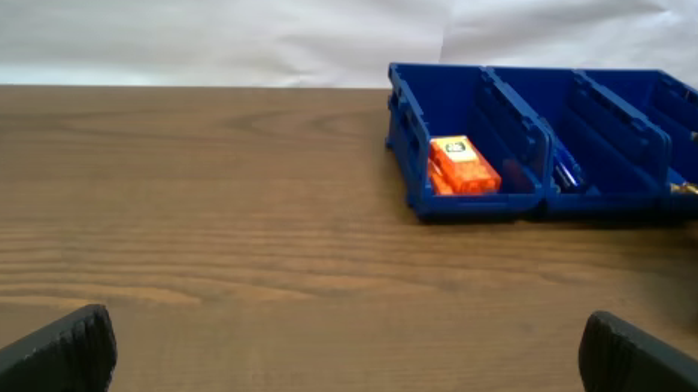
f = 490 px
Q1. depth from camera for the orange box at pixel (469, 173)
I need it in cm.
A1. 38.7 centimeters or so.

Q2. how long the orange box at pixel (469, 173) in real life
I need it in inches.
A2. I make the orange box at pixel (469, 173) about 2.4 inches.

